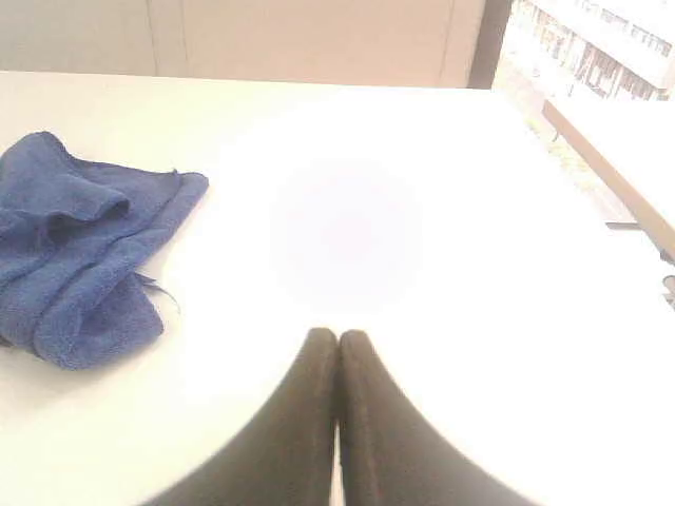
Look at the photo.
<question>Verify: point (99, 56) has smaller depth from the camera than point (34, 389).
Options: Yes | No</question>
<answer>No</answer>
<question>nearer the camera? point (544, 429) or point (556, 144)
Options: point (544, 429) | point (556, 144)</question>
<answer>point (544, 429)</answer>
<question>Please determine how far apart point (34, 389) and point (569, 370) are.
Options: 318 mm | 165 mm | 614 mm</question>
<answer>318 mm</answer>
<question>Camera-to-point (153, 212) range?
Options: 227 mm | 437 mm</question>
<answer>437 mm</answer>
